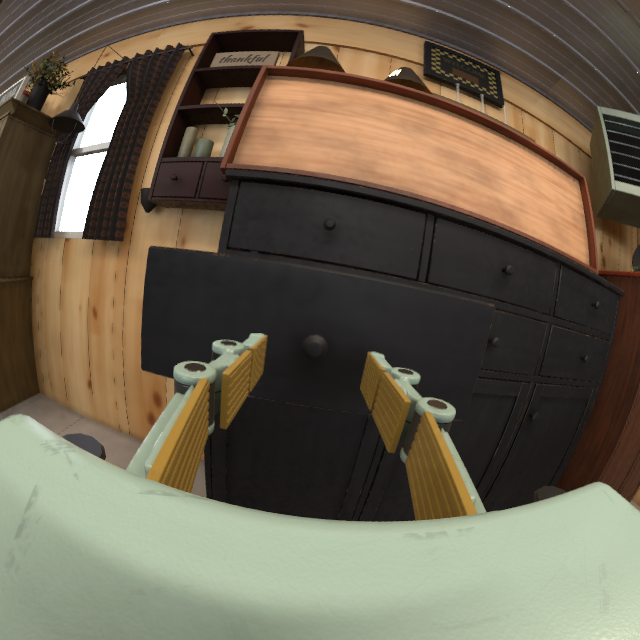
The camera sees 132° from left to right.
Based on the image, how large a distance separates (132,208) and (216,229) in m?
0.470

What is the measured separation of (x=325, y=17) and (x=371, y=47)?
0.344 m

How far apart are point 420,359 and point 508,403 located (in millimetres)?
588

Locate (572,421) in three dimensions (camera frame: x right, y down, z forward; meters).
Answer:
(0.936, 0.376, 0.673)

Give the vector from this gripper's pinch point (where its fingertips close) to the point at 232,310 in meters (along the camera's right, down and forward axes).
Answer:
(-0.089, -0.048, 0.089)

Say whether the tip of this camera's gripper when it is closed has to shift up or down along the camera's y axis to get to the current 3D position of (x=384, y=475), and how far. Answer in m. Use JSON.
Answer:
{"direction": "down", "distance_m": 0.386}

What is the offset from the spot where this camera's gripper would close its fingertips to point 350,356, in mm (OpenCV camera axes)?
(37, 1, 98)

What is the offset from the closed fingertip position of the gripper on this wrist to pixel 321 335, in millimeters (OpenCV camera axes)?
(6, -22, 94)

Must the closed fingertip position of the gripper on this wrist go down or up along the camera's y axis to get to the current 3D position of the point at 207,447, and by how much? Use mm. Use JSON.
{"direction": "down", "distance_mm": 300}

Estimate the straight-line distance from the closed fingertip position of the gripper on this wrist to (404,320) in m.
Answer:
0.139

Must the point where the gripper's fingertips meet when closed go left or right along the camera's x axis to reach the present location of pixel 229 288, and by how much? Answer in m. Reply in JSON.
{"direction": "left", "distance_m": 0.092}

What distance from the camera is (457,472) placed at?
72 millimetres

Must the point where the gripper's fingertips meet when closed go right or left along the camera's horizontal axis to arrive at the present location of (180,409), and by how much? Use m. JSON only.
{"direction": "left", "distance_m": 0.044}

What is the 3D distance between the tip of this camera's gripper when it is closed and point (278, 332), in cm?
10.4

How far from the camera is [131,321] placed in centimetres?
108.6

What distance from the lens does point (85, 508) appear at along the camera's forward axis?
17 mm

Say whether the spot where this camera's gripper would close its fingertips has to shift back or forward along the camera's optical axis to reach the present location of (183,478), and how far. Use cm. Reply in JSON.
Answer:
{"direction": "back", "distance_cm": 12.5}

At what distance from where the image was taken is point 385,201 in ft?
1.816

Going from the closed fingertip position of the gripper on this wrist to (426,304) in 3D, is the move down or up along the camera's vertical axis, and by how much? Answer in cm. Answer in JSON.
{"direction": "up", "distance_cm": 5.5}

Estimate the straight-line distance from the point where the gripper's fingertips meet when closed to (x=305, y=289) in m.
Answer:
0.111
